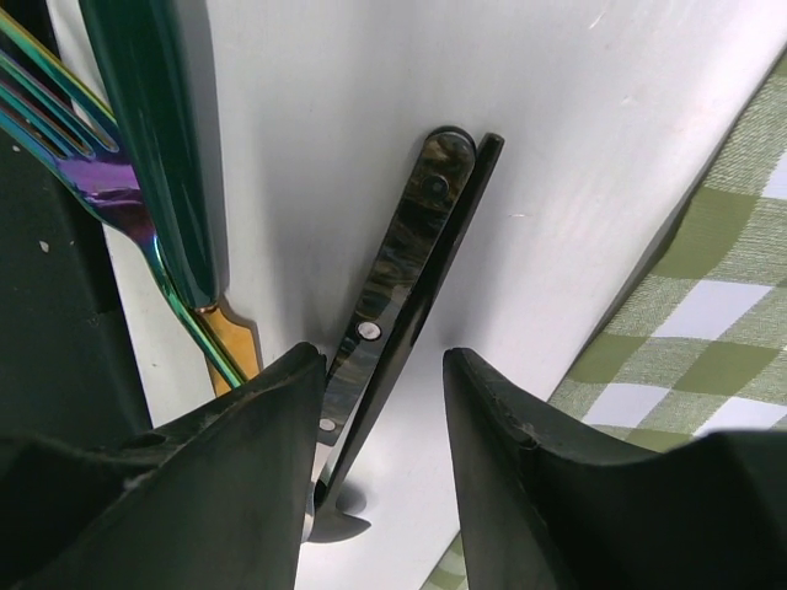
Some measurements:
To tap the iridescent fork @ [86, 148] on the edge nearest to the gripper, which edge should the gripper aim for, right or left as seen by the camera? right
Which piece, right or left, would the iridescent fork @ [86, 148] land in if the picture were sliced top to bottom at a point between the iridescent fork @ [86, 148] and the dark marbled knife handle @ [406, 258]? left
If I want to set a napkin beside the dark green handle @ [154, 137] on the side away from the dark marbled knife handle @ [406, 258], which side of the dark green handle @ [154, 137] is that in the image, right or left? left
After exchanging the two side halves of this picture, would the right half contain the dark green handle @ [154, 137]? yes
